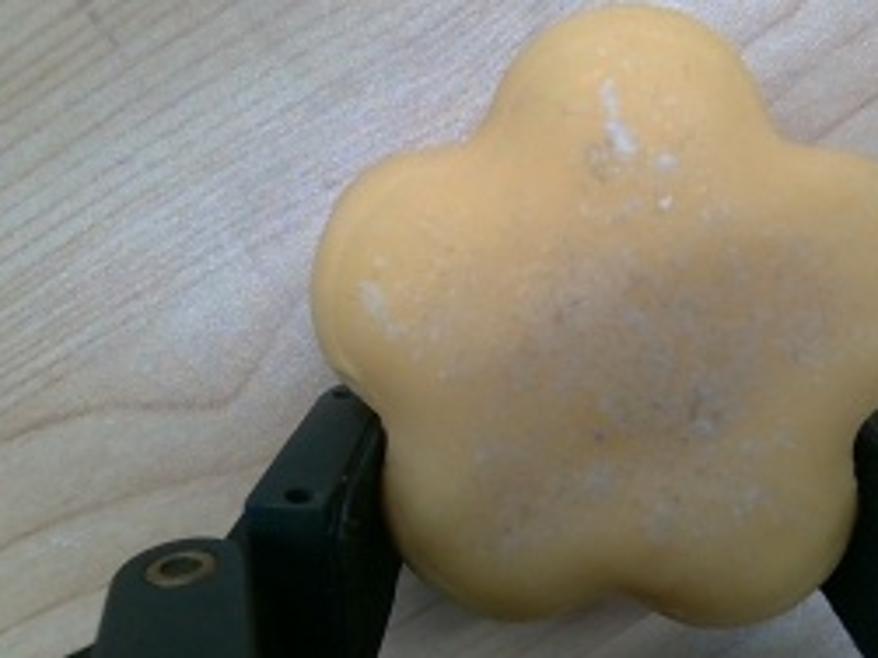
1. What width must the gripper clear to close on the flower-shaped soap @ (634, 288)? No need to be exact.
6 cm
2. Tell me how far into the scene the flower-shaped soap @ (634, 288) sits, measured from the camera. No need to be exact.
7 cm
